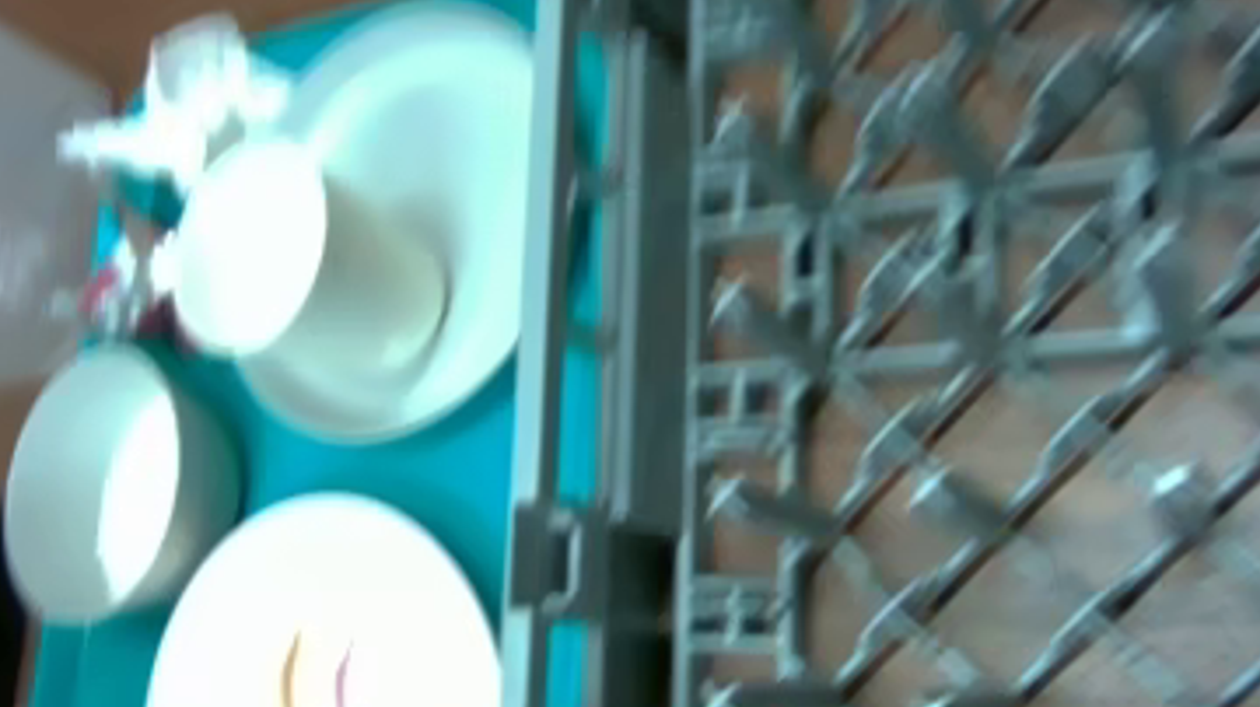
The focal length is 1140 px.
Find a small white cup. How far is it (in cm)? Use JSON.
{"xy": [309, 281], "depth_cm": 38.8}
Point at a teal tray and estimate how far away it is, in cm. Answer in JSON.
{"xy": [435, 474], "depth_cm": 45.7}
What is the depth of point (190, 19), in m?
0.601
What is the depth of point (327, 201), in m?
0.390
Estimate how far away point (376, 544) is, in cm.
45.1
